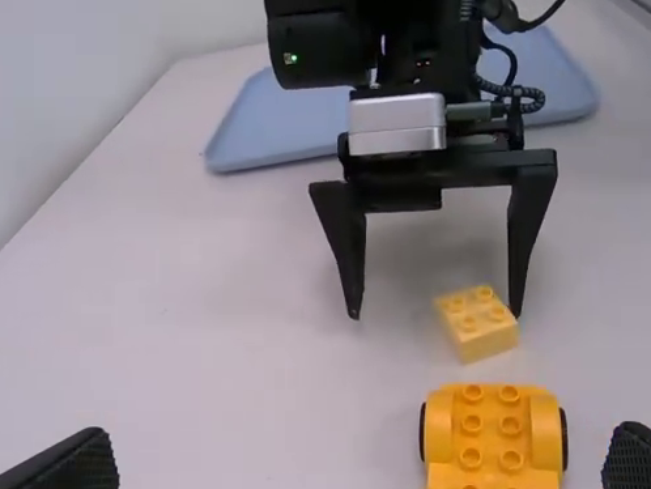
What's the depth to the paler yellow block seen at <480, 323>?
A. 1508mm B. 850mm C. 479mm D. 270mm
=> D.
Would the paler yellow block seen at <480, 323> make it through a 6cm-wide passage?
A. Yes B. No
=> A.
